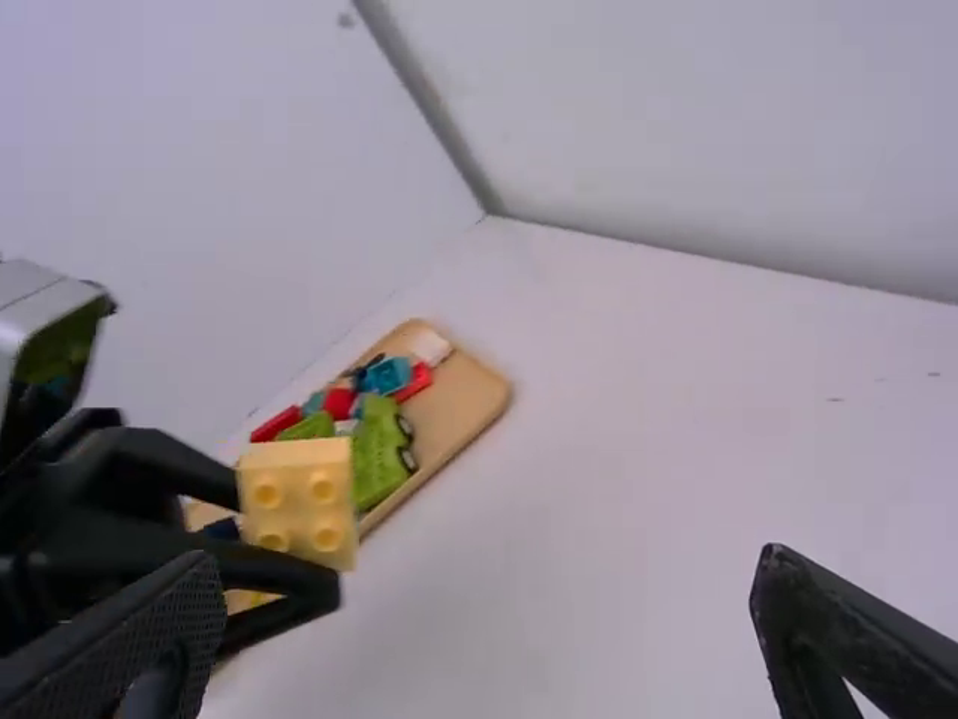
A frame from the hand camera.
1. The pale yellow block is to the right of the end effector, true?
(1) Yes (2) No
(2)
2. Give the straight-line distance between the green car @ (383, 463) and the tool tip.
(1) 185 mm (2) 401 mm
(2)
3. Find the distance between the pale yellow block and the camera.
(1) 176 mm (2) 281 mm (3) 712 mm (4) 447 mm
(1)
